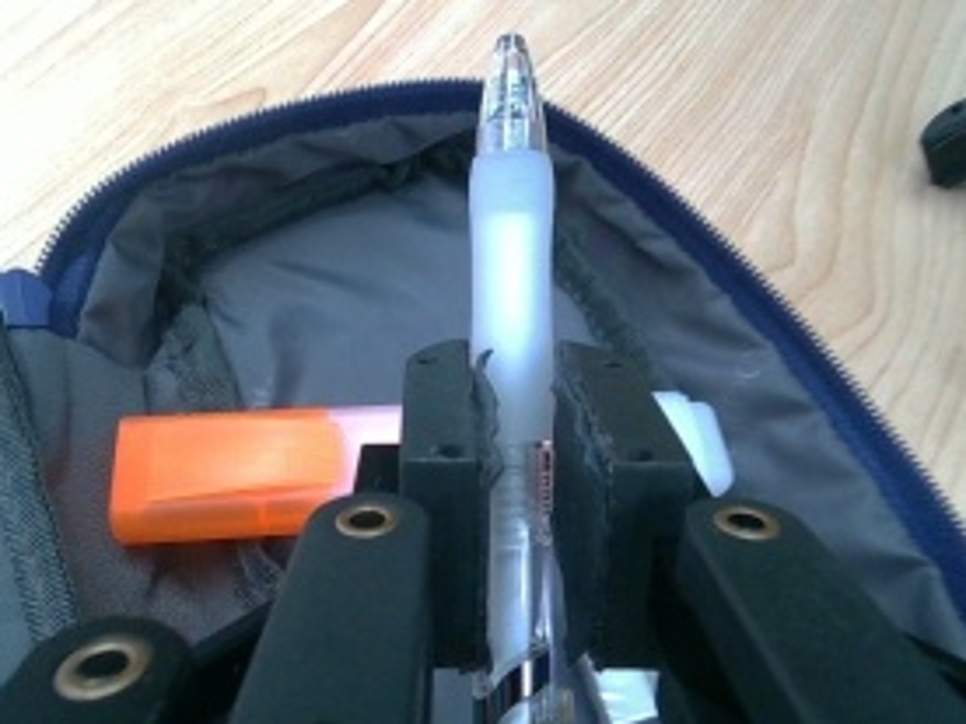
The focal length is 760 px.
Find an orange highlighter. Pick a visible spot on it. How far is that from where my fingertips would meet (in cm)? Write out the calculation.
Where the fingertips would meet: at (533, 433), depth ≈ 11.2 cm
Orange highlighter: at (232, 477), depth ≈ 13.8 cm
Ahead = object depth - fingertip depth = 13.8 - 11.2 = 2.6 cm
Right of the fingertips ≈ -5.2 cm
Down from the fingertips ≈ 0.8 cm
Total distance = sqrt(ahead^2 + right^2 + down^2) = sqrt(2.6^2 + (-5.2)^2 + 0.8^2) = 5.9 cm
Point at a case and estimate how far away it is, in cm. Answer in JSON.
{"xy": [806, 403], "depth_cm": 16.6}
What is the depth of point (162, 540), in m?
0.139
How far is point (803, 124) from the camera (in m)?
0.243
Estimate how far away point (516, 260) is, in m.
0.103
